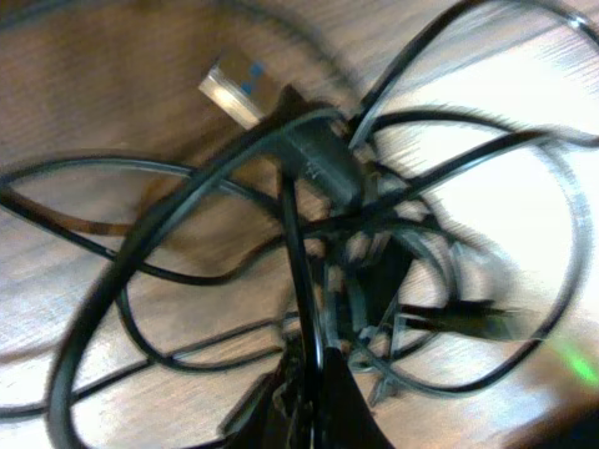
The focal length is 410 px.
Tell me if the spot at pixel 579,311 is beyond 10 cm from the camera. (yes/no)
Yes
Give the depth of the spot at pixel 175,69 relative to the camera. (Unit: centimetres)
11.7 cm
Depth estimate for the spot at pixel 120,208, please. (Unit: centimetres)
13.4 cm
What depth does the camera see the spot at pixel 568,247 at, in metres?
0.195 m
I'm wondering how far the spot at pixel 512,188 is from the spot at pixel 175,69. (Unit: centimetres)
13.9 cm
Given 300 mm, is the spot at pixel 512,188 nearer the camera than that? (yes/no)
Yes
